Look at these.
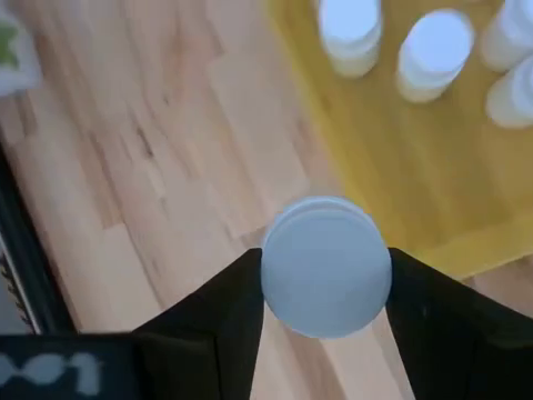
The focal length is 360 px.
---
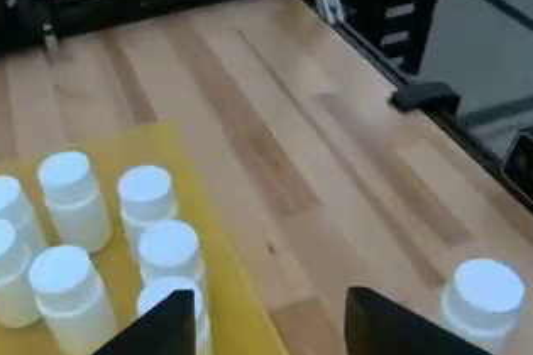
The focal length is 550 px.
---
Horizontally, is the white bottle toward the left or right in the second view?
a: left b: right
a
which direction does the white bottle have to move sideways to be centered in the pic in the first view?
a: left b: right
a
